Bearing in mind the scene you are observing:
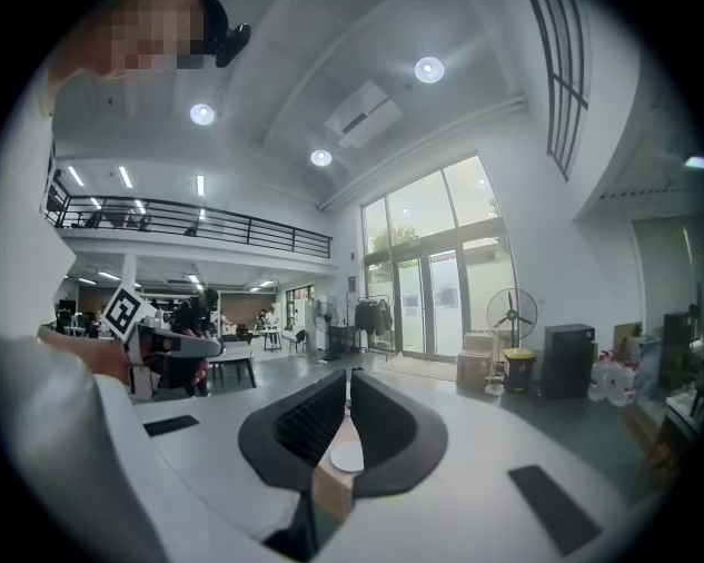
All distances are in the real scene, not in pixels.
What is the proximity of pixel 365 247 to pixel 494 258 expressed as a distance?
10.683ft

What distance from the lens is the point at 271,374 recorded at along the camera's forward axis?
111.10 inches

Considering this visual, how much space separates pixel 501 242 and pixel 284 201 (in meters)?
5.29

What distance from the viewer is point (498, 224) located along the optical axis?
2.45m

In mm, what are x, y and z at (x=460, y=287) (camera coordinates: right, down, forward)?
(2177, 116, 2983)

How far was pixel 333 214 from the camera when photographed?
5464mm

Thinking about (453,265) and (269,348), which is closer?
(453,265)

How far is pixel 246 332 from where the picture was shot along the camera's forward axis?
318.4 cm

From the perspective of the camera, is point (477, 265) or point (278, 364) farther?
point (278, 364)

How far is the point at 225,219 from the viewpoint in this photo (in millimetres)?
3078

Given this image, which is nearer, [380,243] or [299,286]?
[380,243]

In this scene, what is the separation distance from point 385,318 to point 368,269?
5.097 feet

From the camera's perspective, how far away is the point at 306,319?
5238 mm

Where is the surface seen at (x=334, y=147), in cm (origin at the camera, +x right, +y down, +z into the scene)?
(-46.7, -351.7, 368.5)

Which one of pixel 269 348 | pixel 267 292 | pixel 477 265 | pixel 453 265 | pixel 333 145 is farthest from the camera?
pixel 267 292

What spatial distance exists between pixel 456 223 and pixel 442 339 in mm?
2495

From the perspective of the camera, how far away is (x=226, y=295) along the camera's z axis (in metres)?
5.43

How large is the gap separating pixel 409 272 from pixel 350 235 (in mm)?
2066

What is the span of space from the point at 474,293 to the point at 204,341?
3660 millimetres

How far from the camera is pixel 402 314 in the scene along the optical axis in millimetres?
3910

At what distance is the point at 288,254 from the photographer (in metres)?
4.02

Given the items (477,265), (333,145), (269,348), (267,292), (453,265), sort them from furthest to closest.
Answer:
1. (267,292)
2. (269,348)
3. (333,145)
4. (453,265)
5. (477,265)

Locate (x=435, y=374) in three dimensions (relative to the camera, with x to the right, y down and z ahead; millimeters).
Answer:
(1510, 1678, 2594)
